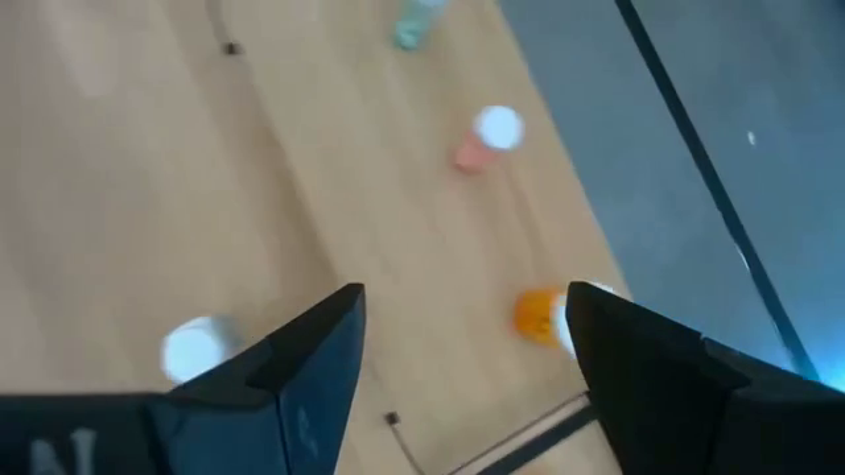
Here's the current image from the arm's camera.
The sideways correction needed to align the end effector with the pink bottle at [489, 136] is 2.8 cm right.
With the gripper as reference, the green bottle at [420, 20] sits to the left.
Pointing the fingers straight at the orange bottle at [540, 314] calls for a shift of 6.2 cm right and 8.3 cm down.
In the gripper's frame, the green bottle at [420, 20] sits relative to its pointing line, up or down, at 8.7 cm up.
To be level with the green bottle at [420, 20], the gripper must still advance 19.9 cm.
